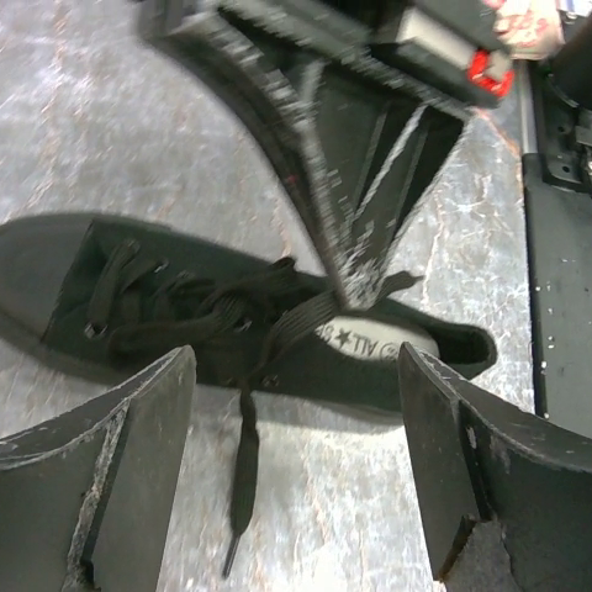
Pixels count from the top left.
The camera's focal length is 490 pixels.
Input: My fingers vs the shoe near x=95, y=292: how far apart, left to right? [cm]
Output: In the left-right direction, the shoe near x=95, y=292 is displaced from the claw by 9.2 cm to the left.
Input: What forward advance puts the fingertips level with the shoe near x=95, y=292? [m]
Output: The fingertips would draw level with the shoe near x=95, y=292 after a forward move of 0.060 m.
